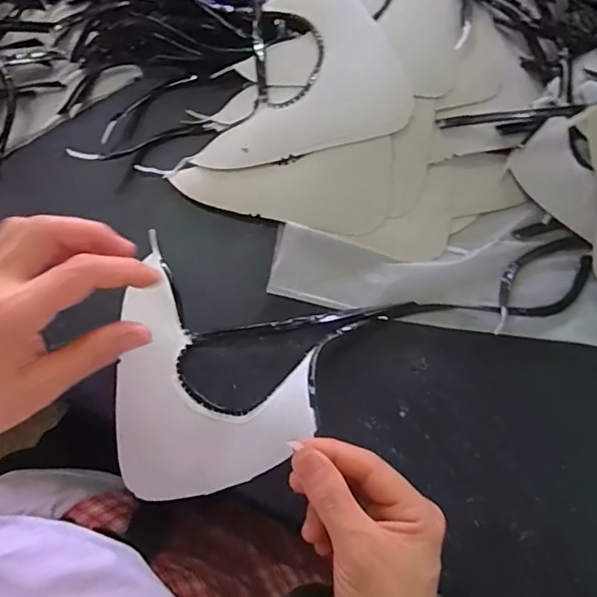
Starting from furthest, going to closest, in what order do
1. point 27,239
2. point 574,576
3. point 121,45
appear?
point 121,45 → point 574,576 → point 27,239

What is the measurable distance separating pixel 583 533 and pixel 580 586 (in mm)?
32

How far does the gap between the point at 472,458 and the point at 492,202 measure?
0.199m

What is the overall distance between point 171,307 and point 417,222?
0.664ft

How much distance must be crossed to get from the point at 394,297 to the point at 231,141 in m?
0.183

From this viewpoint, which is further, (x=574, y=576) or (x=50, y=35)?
(x=50, y=35)

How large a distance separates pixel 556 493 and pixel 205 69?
433 millimetres

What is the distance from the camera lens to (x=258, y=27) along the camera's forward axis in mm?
415

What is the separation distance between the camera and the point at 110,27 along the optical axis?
439 millimetres

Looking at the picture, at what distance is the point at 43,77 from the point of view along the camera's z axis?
441 mm

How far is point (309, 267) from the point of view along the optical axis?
0.380m

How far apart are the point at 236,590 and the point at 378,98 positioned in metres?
0.401

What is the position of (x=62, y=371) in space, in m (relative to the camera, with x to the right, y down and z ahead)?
(-0.118, 0.036, 0.247)

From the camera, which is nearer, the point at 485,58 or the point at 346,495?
the point at 346,495

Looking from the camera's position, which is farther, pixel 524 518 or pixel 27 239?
pixel 524 518

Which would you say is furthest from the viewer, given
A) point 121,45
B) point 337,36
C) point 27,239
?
point 121,45

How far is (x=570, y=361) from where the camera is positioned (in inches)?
14.18

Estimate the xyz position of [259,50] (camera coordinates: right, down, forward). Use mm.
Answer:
(-33, -208, 415)

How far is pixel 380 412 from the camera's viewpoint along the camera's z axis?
359 millimetres

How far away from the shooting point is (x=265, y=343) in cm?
36.8

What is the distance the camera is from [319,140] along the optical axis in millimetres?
385

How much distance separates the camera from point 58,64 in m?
0.442

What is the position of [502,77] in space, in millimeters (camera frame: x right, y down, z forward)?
(165, -179, 400)
